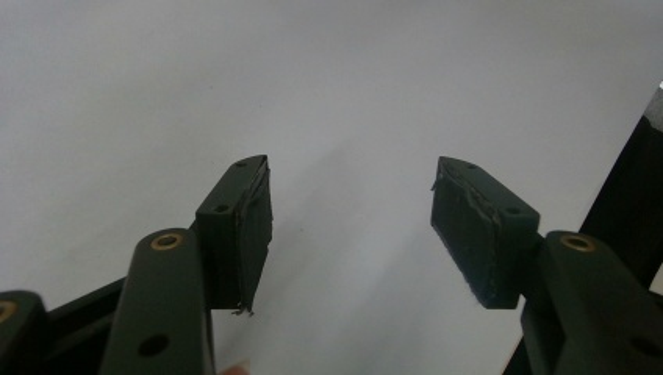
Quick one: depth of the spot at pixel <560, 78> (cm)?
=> 21.3 cm.
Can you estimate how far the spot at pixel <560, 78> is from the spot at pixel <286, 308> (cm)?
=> 21.5 cm.
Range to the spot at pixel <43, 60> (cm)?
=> 14.6 cm.
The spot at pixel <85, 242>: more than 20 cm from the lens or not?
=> No.
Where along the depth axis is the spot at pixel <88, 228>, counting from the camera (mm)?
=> 127 mm.
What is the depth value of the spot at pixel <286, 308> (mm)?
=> 133 mm.
